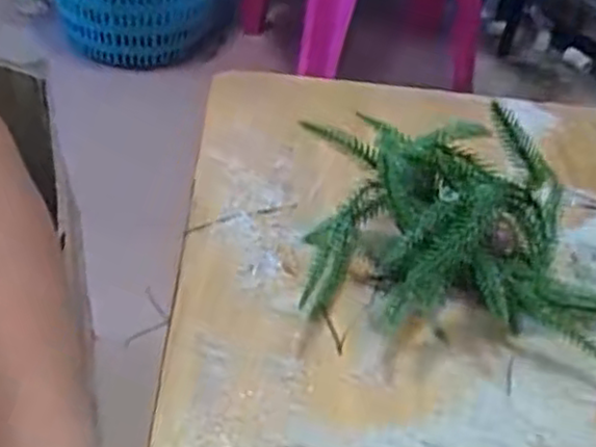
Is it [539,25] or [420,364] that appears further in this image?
[539,25]

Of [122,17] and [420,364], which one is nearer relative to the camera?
[420,364]

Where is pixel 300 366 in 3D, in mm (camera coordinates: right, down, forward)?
(1, 66, 343)

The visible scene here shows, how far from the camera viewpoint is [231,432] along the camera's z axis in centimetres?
31.7

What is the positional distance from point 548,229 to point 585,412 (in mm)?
97

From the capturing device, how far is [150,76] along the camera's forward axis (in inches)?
80.58

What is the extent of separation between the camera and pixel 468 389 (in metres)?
0.344

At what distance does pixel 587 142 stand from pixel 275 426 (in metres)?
0.324

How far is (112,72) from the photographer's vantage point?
6.858ft

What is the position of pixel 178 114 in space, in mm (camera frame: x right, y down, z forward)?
(-327, -297, 2007)

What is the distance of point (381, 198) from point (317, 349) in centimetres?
9.7

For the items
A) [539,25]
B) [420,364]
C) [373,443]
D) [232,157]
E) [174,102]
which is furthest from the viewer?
[539,25]

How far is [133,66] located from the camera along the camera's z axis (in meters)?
1.943

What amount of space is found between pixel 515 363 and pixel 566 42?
6.644 feet

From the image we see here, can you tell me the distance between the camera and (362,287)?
38.8 centimetres

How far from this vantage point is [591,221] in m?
0.446

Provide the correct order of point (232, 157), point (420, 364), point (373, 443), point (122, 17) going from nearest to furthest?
point (373, 443), point (420, 364), point (232, 157), point (122, 17)

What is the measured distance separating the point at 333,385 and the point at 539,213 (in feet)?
0.476

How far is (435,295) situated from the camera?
1.245 feet

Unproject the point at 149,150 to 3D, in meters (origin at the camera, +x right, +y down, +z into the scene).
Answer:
(-0.427, -0.211, 2.109)

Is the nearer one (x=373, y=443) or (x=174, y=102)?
(x=373, y=443)

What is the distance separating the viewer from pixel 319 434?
1.043 feet

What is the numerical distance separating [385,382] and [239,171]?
159 millimetres
